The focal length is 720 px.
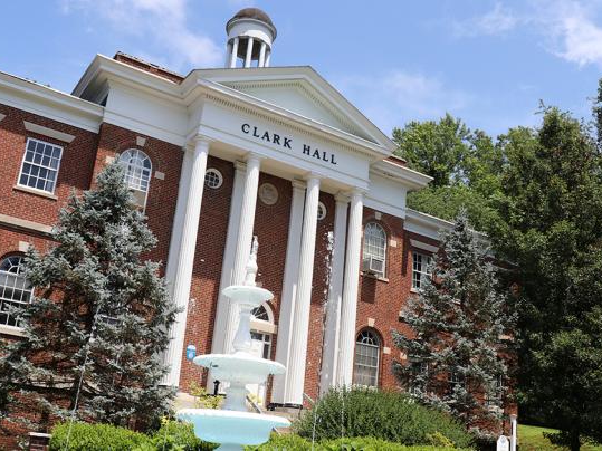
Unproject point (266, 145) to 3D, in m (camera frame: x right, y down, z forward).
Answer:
(-1.14, -2.65, 23.85)

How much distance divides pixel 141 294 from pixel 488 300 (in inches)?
499

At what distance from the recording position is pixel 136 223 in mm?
18786

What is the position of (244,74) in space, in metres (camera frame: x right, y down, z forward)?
(-1.87, -4.97, 23.64)

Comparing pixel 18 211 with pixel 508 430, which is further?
pixel 508 430

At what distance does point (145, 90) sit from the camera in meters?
23.0

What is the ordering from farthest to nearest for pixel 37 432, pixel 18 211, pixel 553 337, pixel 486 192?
pixel 486 192 → pixel 553 337 → pixel 18 211 → pixel 37 432

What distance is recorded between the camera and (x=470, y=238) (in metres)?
26.1

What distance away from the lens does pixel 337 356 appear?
80.0ft

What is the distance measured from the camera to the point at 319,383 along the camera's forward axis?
24463 mm

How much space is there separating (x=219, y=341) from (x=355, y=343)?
6012mm

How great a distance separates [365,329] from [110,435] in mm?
14729

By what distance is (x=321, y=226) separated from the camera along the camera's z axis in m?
26.1

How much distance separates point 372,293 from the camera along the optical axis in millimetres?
27161

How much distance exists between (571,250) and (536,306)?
8.26 ft

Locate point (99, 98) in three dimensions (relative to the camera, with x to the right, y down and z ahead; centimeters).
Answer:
(-658, -415, 2378)

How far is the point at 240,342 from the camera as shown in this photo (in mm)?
11165

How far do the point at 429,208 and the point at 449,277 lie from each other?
49.7 feet

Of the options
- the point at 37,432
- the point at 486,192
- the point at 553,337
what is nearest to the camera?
the point at 37,432

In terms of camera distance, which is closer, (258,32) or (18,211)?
(18,211)

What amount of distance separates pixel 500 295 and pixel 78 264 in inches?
624

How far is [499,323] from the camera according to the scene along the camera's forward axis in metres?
24.9
